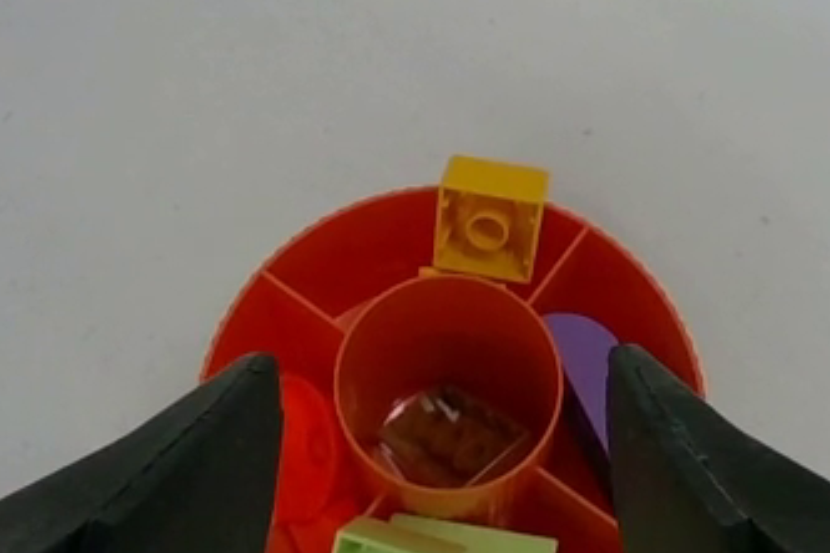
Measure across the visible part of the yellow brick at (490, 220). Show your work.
True span ≈ 3.2 cm
Opposite edges: (436, 210), (539, 229)
Span in pixels = √((539 − 436)² + (229 − 210)²) = 105 px
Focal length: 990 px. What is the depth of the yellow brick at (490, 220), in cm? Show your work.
Depth = focal length × true span ÷ span in pixels = 990 × 3.2 ÷ 105 = 30.2 cm
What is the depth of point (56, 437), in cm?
37.7
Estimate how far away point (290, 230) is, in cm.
41.9
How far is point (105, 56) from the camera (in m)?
0.462
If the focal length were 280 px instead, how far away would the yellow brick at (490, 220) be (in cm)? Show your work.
Depth = focal length × true span ÷ span in pixels = 280 × 3.2 ÷ 105 = 8.5 cm
